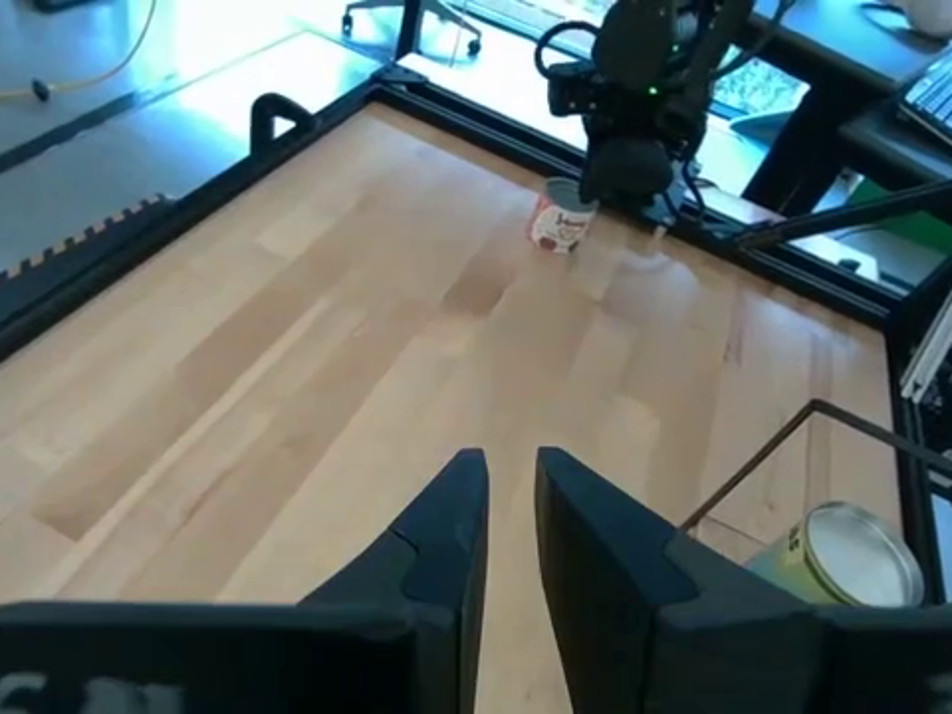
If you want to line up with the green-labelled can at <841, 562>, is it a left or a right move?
right
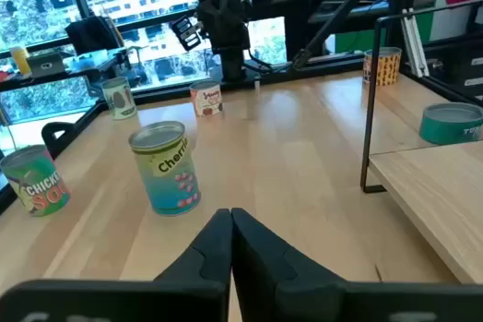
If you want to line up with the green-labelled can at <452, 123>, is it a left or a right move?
right
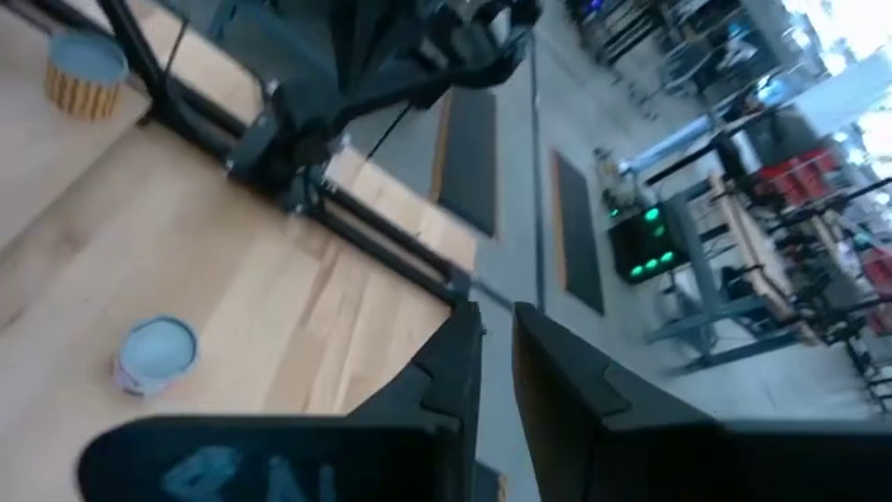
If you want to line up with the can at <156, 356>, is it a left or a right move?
left
